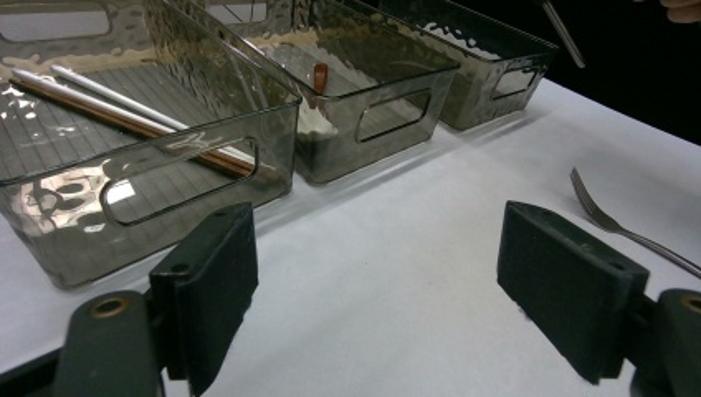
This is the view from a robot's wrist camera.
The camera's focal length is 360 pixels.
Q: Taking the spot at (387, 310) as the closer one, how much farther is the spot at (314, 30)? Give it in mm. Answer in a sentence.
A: The spot at (314, 30) is farther by 262 mm.
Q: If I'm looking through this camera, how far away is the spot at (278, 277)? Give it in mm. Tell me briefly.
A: About 213 mm from the camera.
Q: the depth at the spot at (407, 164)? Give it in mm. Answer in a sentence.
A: The depth is 320 mm.
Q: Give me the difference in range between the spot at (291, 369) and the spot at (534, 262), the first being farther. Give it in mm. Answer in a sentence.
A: The spot at (291, 369) sits 89 mm further back.
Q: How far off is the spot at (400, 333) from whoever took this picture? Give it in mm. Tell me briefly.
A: Estimated at 199 mm.
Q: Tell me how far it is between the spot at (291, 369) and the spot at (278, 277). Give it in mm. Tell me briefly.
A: roughly 55 mm
